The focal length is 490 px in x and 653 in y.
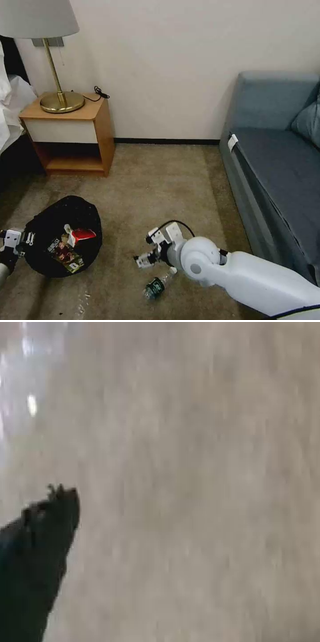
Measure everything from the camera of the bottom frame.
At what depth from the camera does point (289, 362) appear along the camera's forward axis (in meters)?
0.35

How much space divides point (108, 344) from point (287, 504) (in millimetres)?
169

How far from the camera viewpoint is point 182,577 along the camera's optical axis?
34.9 centimetres

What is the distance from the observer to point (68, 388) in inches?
15.82

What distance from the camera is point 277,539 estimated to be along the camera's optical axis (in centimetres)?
33.1

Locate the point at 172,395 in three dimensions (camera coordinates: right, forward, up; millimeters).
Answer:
(11, 372, 49)

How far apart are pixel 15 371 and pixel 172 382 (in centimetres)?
13.2

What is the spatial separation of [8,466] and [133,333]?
12.5 cm

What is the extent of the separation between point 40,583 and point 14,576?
0.01 metres

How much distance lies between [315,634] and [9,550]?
0.26 m

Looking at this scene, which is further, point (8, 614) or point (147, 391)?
point (147, 391)

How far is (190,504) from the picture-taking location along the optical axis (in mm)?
355

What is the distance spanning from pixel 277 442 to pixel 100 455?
0.13 metres

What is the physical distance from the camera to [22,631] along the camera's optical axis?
102mm

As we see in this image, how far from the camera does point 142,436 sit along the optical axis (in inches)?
14.77

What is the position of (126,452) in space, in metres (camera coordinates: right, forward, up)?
(-0.023, 0.377, 0.016)

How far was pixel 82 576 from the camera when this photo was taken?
37.3 centimetres

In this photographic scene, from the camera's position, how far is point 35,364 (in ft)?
1.36

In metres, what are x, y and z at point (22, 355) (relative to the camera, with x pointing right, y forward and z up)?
(-0.107, 0.419, 0.076)

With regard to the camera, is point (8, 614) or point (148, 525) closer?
point (8, 614)
